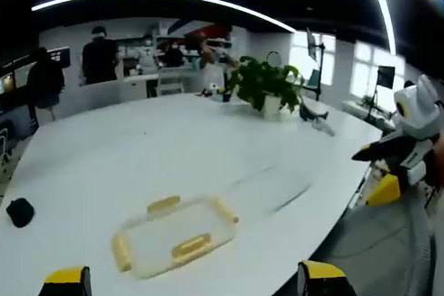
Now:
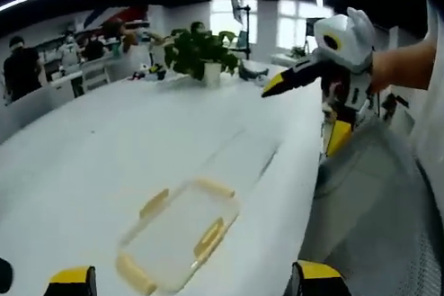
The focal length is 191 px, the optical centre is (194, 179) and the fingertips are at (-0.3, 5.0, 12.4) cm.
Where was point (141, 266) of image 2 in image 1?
[130, 247]
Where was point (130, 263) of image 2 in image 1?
[121, 242]
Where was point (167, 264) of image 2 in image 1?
[150, 255]
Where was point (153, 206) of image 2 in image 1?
[161, 206]
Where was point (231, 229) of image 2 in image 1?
[219, 249]
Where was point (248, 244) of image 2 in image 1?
[227, 267]
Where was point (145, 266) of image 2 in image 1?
[132, 249]
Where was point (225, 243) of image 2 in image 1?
[207, 257]
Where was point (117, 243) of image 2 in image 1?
[120, 224]
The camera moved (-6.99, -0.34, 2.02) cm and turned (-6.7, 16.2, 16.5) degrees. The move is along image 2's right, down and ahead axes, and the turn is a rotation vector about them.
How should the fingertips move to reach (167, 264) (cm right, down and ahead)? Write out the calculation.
Match in image 1: (150, 255)
Lens distortion: small
With the camera's turn undone = (150, 255) rotated by (6.7, -16.2, -16.5) degrees = (114, 254)
Parallax in x = 114 - 167 = -53 px
Pixels from centre = 114 - 194 = -80 px
Depth = (focal length · move right - pixels from centre · move ahead) / parallax = (191 · (-6.99) - (-80) · 2.02) / (-53) = (-1335.09 - (-161.6)) / (-53) = -1173.49 / (-53) = 22.1 cm
Right of the camera ≈ -3.4 cm
Down from the camera ≈ 10.7 cm
From the fingertips = (right, down, depth) - fingertips = (-3.4, 10.7, 22.1) - (-0.3, 5.0, 12.4) = (-3.1, 5.7, 9.7) cm
If I closed now, would that point be between the fingertips? no
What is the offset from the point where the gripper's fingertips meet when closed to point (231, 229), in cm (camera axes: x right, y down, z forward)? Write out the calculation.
Match in image 1: (219, 249)
Lens distortion: small
With the camera's turn undone = (219, 249) rotated by (6.7, -16.2, -16.5) degrees = (180, 222)
Parallax in x = 180 - 231 = -51 px
Pixels from centre = 180 - 194 = -14 px
Depth = (focal length · move right - pixels from centre · move ahead) / parallax = (191 · (-6.99) - (-14) · 2.02) / (-51) = (-1335.09 - (-28.28)) / (-51) = -1306.81 / (-51) = 25.6 cm
Right of the camera ≈ 5.2 cm
Down from the camera ≈ 7.1 cm
From the fingertips = (right, down, depth) - fingertips = (5.2, 7.1, 25.6) - (-0.3, 5.0, 12.4) = (5.5, 2.1, 13.2) cm
If I closed now, would that point be between the fingertips? no
